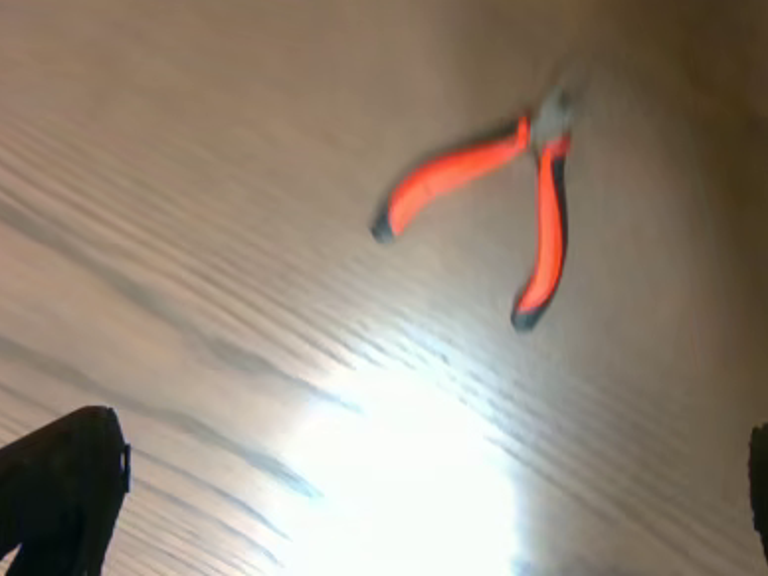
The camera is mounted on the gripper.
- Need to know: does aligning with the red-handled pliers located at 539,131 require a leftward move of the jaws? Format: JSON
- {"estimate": false}
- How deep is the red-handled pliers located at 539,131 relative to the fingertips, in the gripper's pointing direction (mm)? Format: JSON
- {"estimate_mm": 200}
